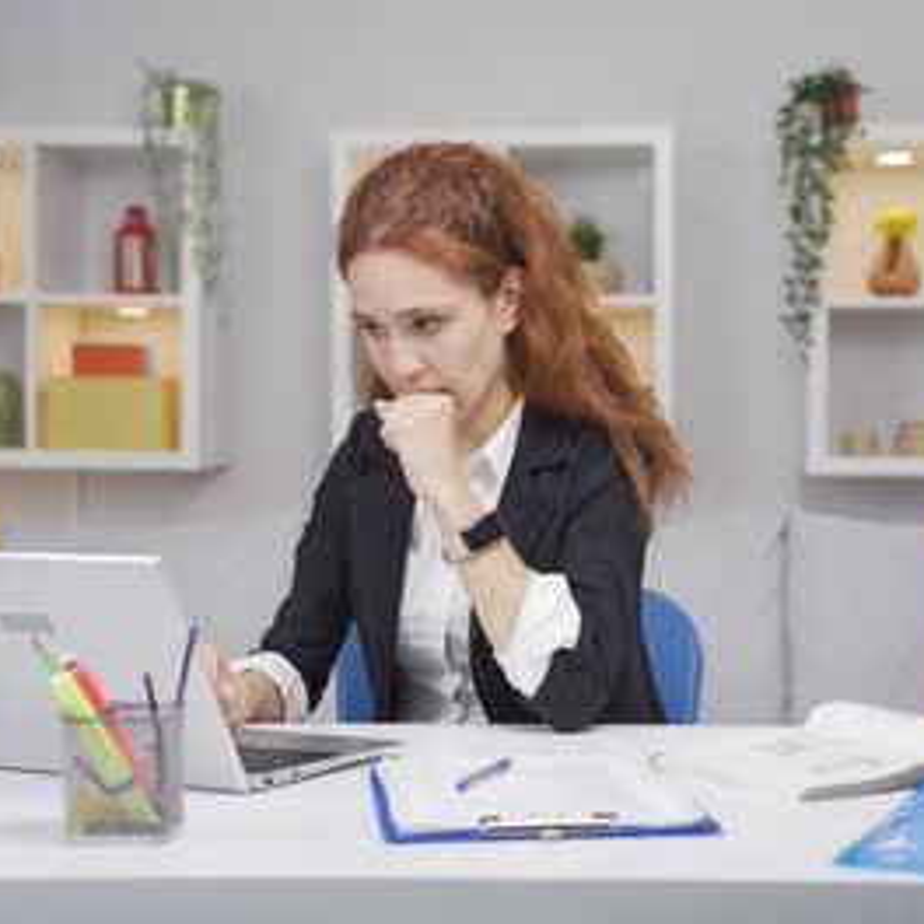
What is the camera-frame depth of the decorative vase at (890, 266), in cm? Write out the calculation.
Opposite edges: (893, 235), (893, 296)
True span parallel to the image plane ≈ 14.3 cm
Apparent span = 296 - 235 = 61 px
Focal length ≈ 1780 px
Depth = focal length · true span / apparent span = 1780 · 14.3 / 61 = 417.3 cm
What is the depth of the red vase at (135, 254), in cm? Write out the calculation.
Opposite edges: (132, 203), (136, 294)
True span parallel to the image plane ≈ 22.0 cm
Apparent span = √((136 - 132)² + (294 - 203)²) = 91 px
Depth = focal length · true span / apparent span = 1780 · 22.0 / 91 = 430.3 cm
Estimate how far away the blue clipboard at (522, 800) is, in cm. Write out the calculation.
Opposite edges: (375, 813), (711, 815)
True span parallel to the image plane ≈ 24.6 cm
Apparent span = √((711 - 375)² + (815 - 813)²) = 336 px
Depth = focal length · true span / apparent span = 1780 · 24.6 / 336 = 130.3 cm
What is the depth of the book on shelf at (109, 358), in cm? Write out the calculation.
Opposite edges: (70, 360), (149, 360)
True span parallel to the image plane ≈ 19.2 cm
Apparent span = 149 - 70 = 79 px
Depth = focal length · true span / apparent span = 1780 · 19.2 / 79 = 432.6 cm
